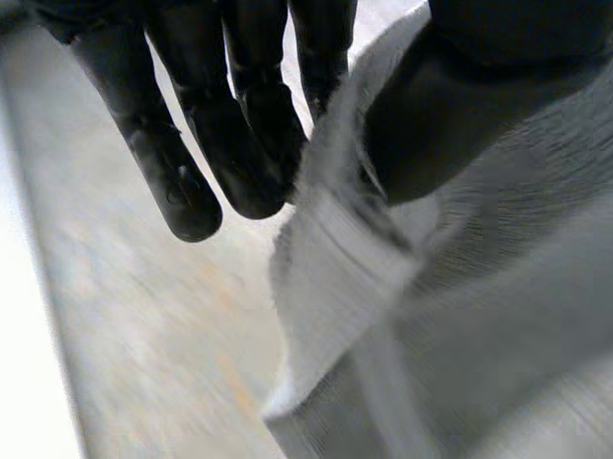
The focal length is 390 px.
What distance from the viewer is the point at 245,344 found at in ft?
1.785

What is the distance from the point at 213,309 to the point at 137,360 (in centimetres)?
13.4

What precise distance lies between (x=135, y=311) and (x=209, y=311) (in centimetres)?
12.7

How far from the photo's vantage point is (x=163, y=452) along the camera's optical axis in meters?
0.506

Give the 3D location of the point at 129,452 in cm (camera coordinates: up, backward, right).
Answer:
(-30.3, -52.0, -24.1)

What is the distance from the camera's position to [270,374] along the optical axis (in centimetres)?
52.0

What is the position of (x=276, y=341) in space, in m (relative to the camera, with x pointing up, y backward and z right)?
(-0.155, -0.537, -0.042)

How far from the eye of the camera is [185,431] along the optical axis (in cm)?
50.9

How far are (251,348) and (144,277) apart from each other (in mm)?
223

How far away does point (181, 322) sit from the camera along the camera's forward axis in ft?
1.891

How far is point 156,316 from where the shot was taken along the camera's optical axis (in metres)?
0.591

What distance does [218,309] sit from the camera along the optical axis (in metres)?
0.573

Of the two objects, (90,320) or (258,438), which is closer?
(258,438)

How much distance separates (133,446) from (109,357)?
0.444ft

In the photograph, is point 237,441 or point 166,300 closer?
point 237,441

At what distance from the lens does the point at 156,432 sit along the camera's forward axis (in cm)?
51.9

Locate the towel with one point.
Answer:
(466, 319)
